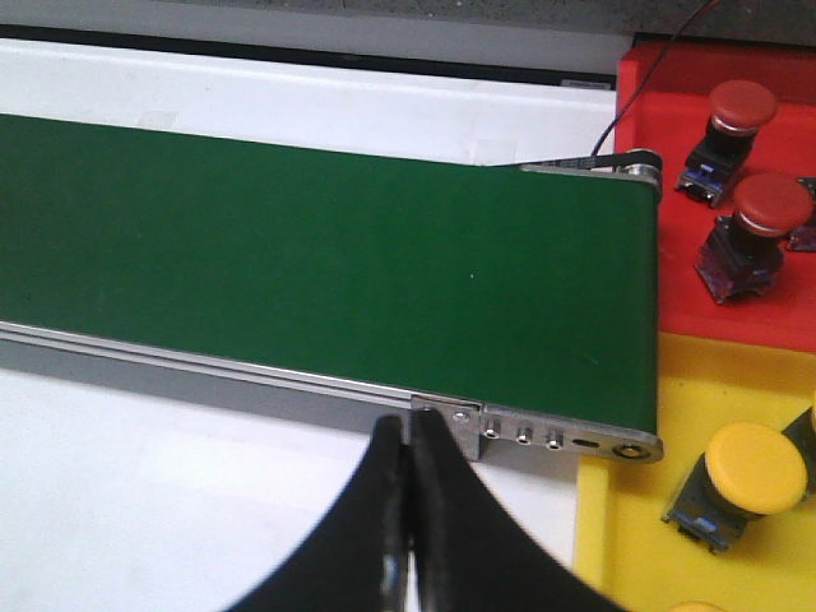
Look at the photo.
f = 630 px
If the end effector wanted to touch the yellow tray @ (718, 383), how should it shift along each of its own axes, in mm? Right 172 mm / down 102 mm / forward 219 mm.
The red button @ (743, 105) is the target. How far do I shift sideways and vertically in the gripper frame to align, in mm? Right 194 mm / up 43 mm.
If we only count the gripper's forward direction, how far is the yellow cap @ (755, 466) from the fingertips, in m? 0.119 m.
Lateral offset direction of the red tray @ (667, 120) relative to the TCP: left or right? Right.
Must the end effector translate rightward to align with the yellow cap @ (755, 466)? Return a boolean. True
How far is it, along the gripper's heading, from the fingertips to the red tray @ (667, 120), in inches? 15.6 in.
